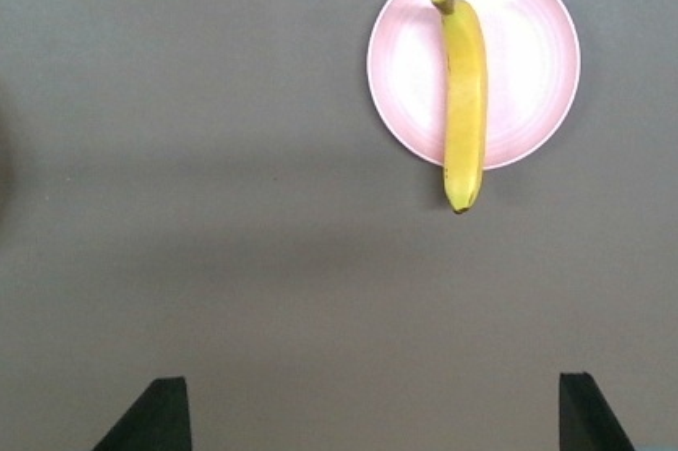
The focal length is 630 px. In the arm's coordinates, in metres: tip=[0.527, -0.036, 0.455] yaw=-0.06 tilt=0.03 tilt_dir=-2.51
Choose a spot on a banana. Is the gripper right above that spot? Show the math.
Banana: pixel (461, 25)
Spot straight below the gripper: (412, 154)
Offset right in the image ≈ 0.045 m
Offset up in the image ≈ 0.119 m
Image right, in the arm's axes = (cos(yaw), sin(yaw)) = (cos(-0.06), sin(-0.06)) = (0.998, -0.060)
Image up, in the arm's axes = (-sin(yaw), cos(yaw)) = (0.060, 0.998)
Move = offset right · image right + offset up · image up = 0.045 · (0.998, -0.060) + 0.119 · (0.060, 0.998) = (0.052, 0.116) m
Target = tip + move = (0.527, -0.036) + (0.052, 0.116) = (0.579, 0.080) m
Distance to move = √(0.052² + 0.116²) = 0.127 m
Lined up (within 0.02 m)? 0.127 ≥ 0.02, so no
